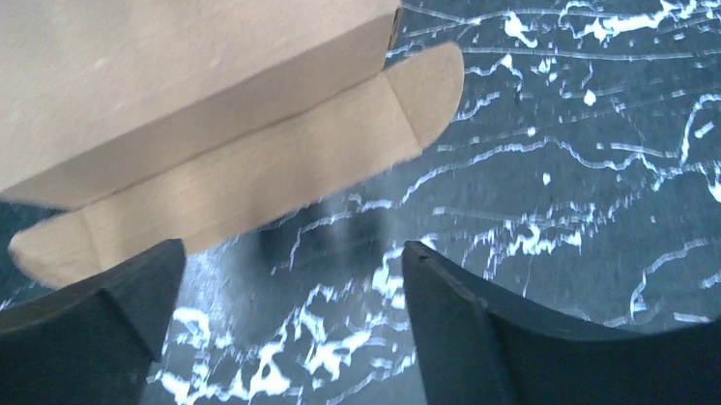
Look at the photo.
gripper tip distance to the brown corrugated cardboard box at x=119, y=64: 10 cm
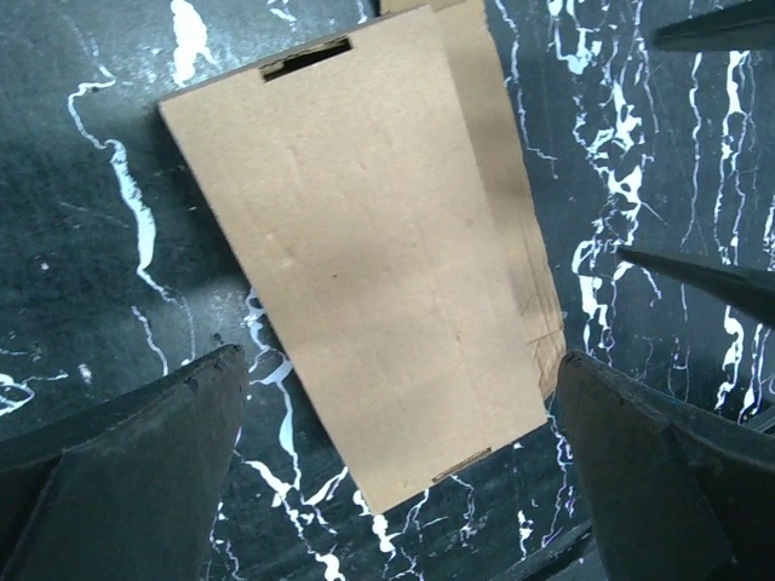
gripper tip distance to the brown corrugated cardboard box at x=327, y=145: 7 cm
